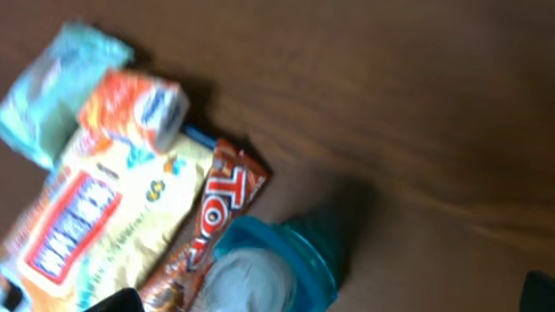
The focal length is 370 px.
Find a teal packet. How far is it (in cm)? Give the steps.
Pixel: (33, 122)
Opposite edges: (12, 149), (98, 30)
Span in pixels = sqrt((98 - 12)^2 + (149 - 30)^2) = 147 px
Physical span ≈ 12.7 cm
Distance = focal length * physical span / span in pixels = 370 * 12.7 / 147 = 32.0 cm
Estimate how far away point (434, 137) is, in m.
0.318
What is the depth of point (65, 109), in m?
0.306
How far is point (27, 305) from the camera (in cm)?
27.6
